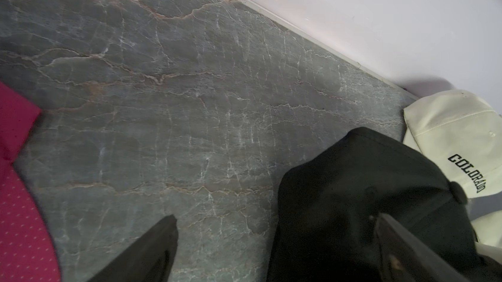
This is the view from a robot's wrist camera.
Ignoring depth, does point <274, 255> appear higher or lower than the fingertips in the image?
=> Lower.
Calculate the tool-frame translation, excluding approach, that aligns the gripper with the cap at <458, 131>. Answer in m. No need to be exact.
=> 0.28 m to the right, 0.07 m down.
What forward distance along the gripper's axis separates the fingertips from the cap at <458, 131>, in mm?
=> 198 mm.
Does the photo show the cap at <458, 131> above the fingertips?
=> Yes.
